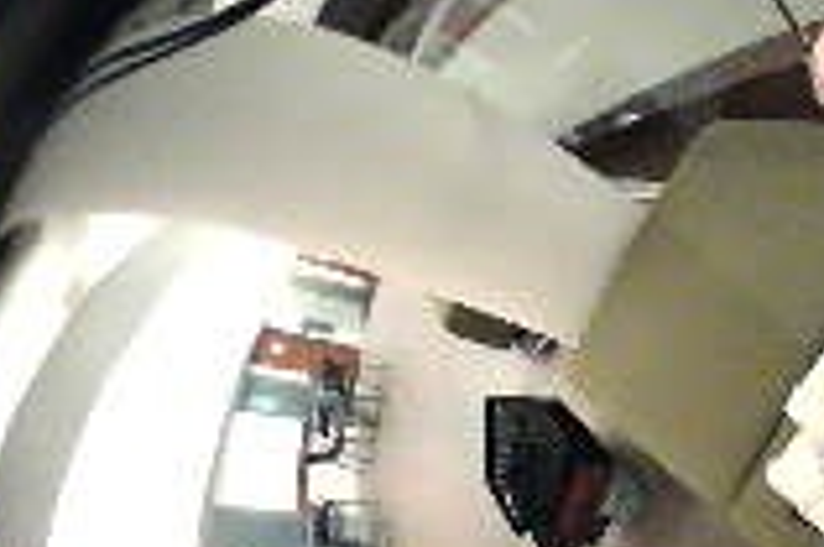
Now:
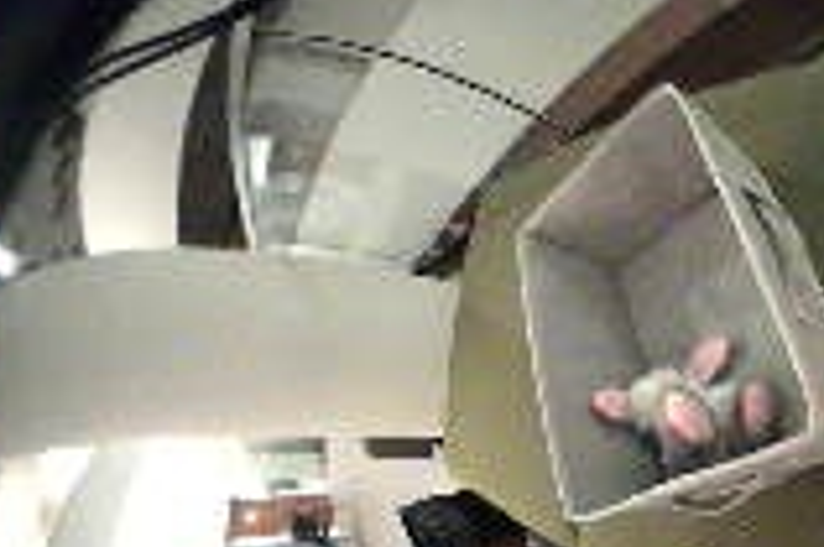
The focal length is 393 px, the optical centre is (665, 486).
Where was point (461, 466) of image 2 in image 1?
[596, 379]
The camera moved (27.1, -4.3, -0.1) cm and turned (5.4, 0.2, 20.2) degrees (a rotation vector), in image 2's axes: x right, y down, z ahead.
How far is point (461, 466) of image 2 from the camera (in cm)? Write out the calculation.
In image 1: (596, 379)
Lens distortion: too large to triangulate
Depth by eye: about 88.1 cm
